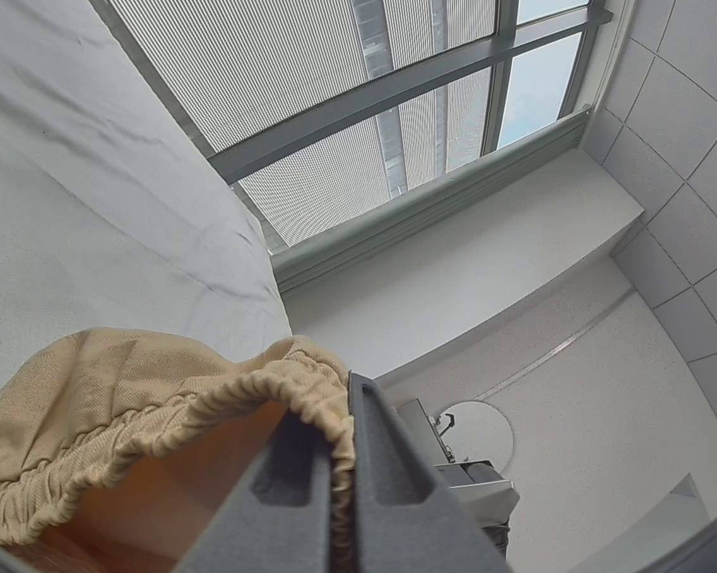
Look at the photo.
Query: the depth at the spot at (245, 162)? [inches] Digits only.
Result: 52.4
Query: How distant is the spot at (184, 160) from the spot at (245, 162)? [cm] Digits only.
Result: 44.3
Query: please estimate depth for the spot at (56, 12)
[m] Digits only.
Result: 0.350
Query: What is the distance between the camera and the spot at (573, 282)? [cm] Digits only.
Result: 275.3
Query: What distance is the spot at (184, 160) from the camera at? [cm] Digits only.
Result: 92.0
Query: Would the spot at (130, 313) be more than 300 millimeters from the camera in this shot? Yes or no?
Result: Yes
